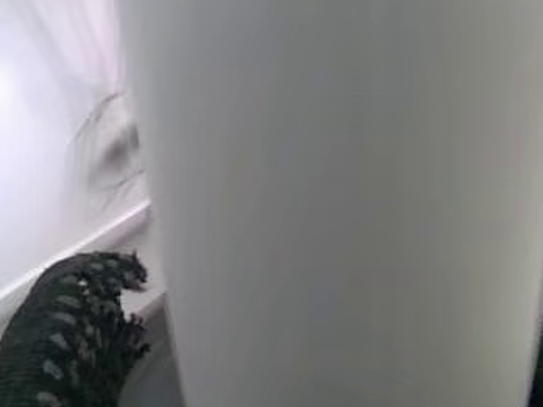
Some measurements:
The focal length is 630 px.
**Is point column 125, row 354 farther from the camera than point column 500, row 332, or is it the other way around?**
Point column 125, row 354

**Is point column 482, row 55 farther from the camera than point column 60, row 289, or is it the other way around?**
Point column 60, row 289

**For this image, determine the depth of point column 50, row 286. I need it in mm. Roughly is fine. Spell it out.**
Seventy-nine millimetres

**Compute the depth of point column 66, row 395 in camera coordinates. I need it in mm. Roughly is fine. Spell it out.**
Sixty-three millimetres

